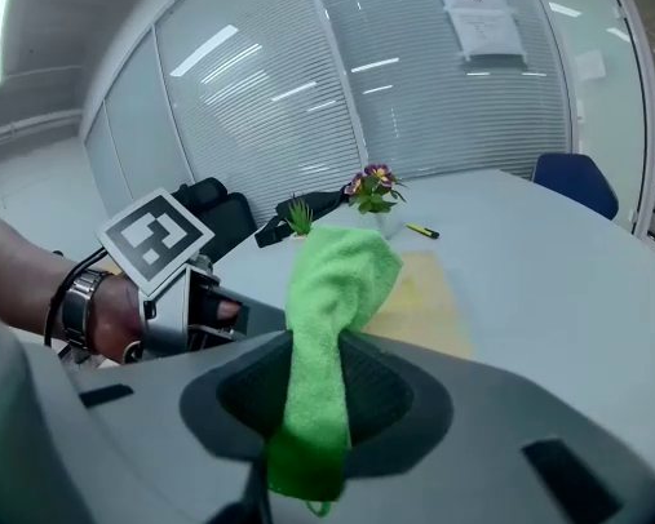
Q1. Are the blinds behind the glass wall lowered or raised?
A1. Lowered

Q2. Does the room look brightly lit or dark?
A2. Fairly bright, with indoor lighting

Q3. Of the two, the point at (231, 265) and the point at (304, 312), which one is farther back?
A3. The point at (231, 265)

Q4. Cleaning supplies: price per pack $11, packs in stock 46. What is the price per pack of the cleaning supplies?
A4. The price per pack is $11.

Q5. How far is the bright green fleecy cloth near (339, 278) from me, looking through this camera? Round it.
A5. 11 cm

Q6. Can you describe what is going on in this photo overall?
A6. A gripper holds a green cloth over a pale table in an office-like room with glass walls and blinds. A person's arm with a watch is on the left, next to a device with a black and white square marker. A small plant, some flowers and a yellow and black pen-like object are on the table, with chairs around it.

